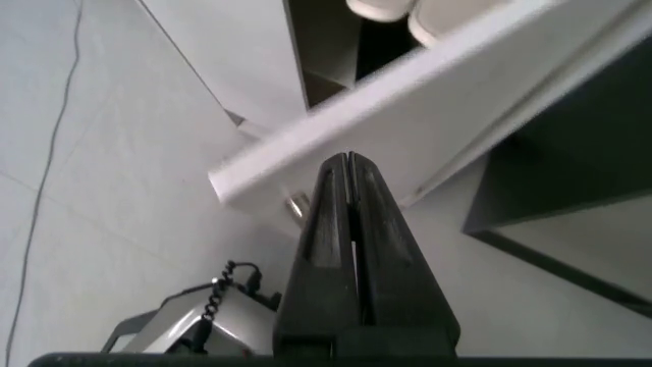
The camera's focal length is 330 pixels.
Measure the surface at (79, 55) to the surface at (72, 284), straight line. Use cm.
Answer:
81.2 cm.
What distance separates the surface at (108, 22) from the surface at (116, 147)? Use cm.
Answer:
48.7 cm.
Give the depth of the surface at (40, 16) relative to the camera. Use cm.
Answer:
126.5 cm.
